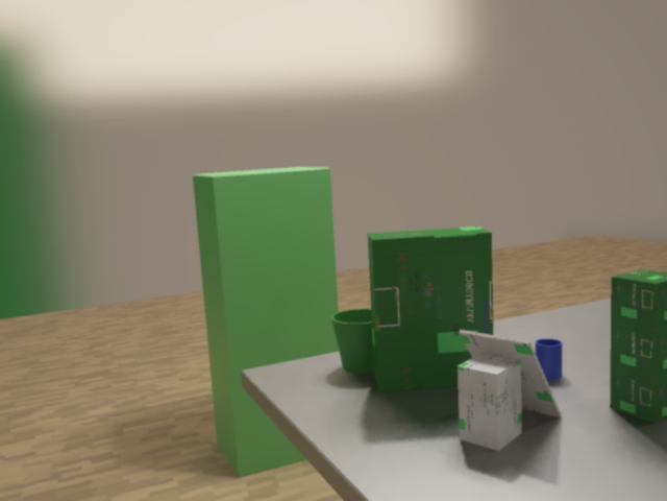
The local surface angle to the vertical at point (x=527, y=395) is 36 degrees.
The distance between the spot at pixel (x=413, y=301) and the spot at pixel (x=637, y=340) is 269 millimetres.
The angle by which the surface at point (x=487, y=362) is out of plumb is 90 degrees.
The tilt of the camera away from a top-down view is 81 degrees.
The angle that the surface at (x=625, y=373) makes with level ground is 90 degrees.
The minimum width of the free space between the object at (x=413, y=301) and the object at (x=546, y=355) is 64 millimetres.
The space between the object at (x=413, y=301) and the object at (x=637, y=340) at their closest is 150 millimetres.
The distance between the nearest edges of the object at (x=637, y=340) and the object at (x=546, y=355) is 103 millimetres.
